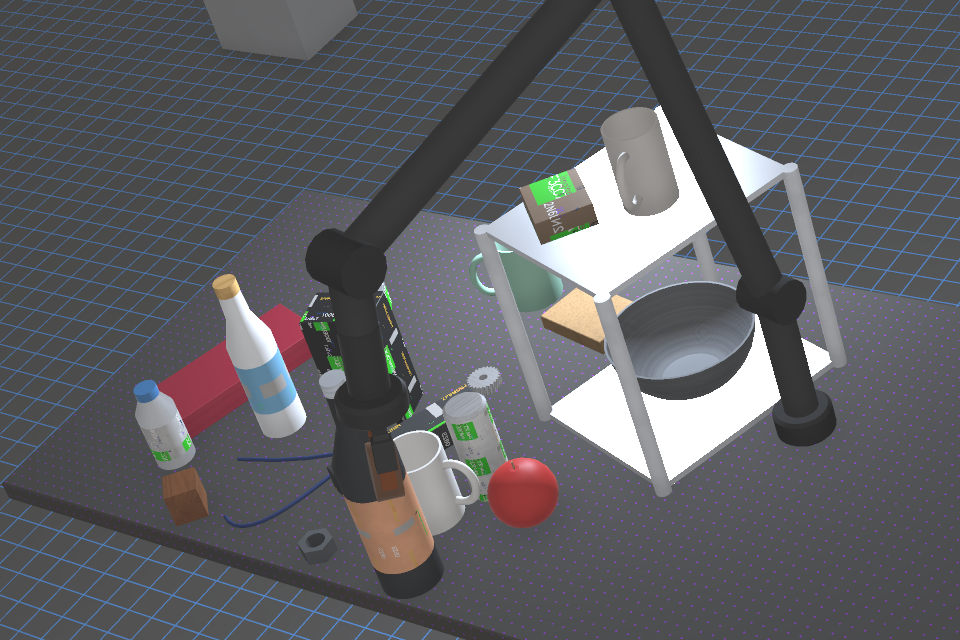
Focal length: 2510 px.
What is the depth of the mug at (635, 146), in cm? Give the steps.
True size ≈ 12.3 cm
Edges: (625, 109), (655, 214)
Apparent size = √((655 - 625)² + (214 - 109)²) = 109 px
Depth = focal length × true size / apparent size = 2510 × 12.3 / 109 = 283.2 cm
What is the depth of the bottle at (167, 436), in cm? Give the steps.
True size ≈ 12.3 cm
Edges: (142, 382), (181, 466)
Apparent size = √((181 - 142)² + (466 - 382)²) = 93 px
Depth = focal length × true size / apparent size = 2510 × 12.3 / 93 = 332.0 cm
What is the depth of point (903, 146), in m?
4.728
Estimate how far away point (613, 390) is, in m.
3.063
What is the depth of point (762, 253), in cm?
274.1
